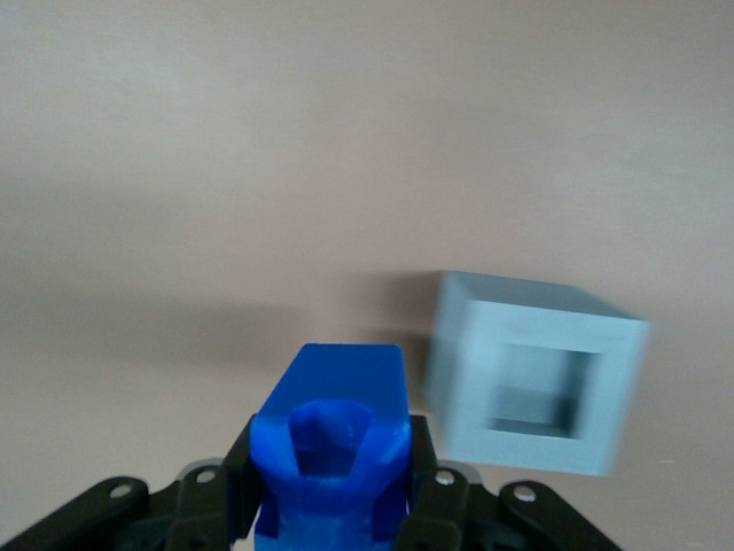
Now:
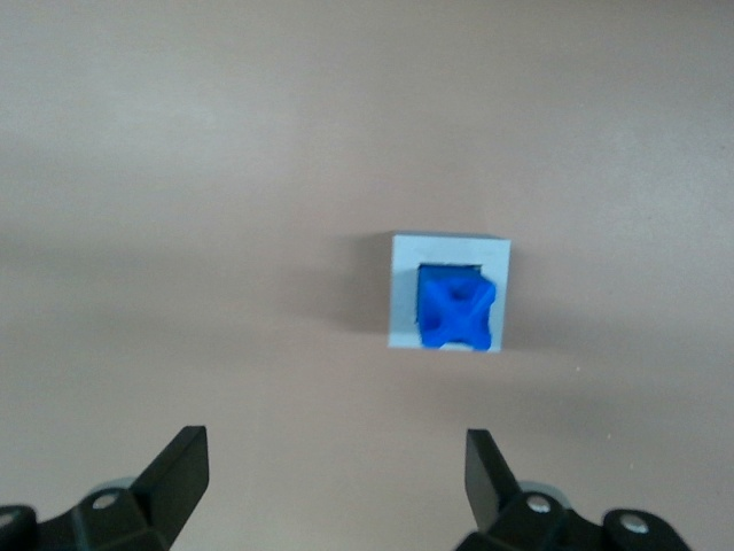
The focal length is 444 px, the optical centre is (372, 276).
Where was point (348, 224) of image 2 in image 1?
[379, 259]
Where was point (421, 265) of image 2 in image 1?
[509, 347]
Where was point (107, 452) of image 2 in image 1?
out of view
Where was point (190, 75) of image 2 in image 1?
[151, 17]
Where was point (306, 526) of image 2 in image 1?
out of view
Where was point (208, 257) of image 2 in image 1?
[170, 295]
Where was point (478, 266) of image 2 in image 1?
[594, 356]
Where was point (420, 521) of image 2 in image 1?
out of view
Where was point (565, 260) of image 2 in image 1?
[671, 323]
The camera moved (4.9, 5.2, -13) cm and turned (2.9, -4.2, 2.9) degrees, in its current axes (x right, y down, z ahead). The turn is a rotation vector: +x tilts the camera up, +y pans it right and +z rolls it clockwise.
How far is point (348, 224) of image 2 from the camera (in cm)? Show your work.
Match in image 1: (379, 259)
Lens distortion: small
Corrected for the turn = (379, 259) rotated by (-2.9, 4.2, -2.9) degrees = (411, 280)
Parallax in x = 411 − 348 = 63 px
Pixels from centre = 411 − 372 = 39 px
Depth = (focal length × move right − pixels from centre × move ahead) ÷ parallax = (444 × 4.9 − 39 × (-13)) ÷ 63 = (2175.6 − (-507)) ÷ 63 = 2682.6 ÷ 63 = 42.6 cm
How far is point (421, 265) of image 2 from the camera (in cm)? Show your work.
Match in image 1: (509, 347)
Lens distortion: small
Corrected for the turn = (509, 347) rotated by (-2.9, 4.2, -2.9) degrees = (551, 364)
Parallax in x = 551 − 421 = 130 px
Pixels from centre = 551 − 372 = 179 px
Depth = (focal length × move right − pixels from centre × move ahead) ÷ parallax = (444 × 4.9 − 179 × (-13)) ÷ 130 = (2175.6 − (-2327)) ÷ 130 = 4502.6 ÷ 130 = 34.6 cm
